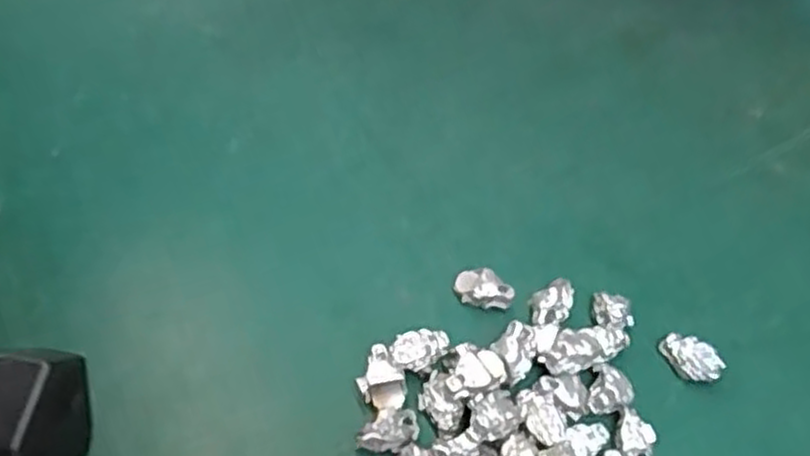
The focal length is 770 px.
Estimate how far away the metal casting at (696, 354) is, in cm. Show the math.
Opposite edges: (671, 332), (712, 382)
True size ~ 2.8 cm
Size in pixels = sqrt((712 - 671)**2 + (382 - 332)**2) = 65 px
Depth = focal length * true size / size in pixels = 770 * 2.8 / 65 = 33.2 cm
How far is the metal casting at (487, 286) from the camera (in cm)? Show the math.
Opposite edges: (454, 280), (514, 296)
True size ~ 2.8 cm
Size in pixels = sqrt((514 - 454)**2 + (296 - 280)**2) = 62 px
Depth = focal length * true size / size in pixels = 770 * 2.8 / 62 = 34.8 cm
